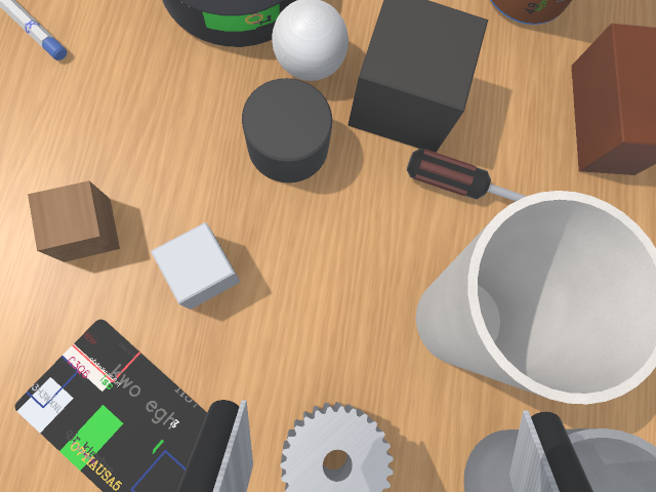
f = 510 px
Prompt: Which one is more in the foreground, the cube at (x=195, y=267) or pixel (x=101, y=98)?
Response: cube at (x=195, y=267)

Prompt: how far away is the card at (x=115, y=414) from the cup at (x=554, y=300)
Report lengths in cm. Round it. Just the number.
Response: 20

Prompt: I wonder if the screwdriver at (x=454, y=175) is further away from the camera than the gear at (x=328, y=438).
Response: Yes.

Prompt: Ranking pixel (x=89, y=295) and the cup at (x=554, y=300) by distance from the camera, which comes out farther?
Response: pixel (x=89, y=295)

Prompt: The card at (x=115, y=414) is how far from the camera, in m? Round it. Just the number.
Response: 0.24

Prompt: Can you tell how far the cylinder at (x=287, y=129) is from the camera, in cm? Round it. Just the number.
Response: 24

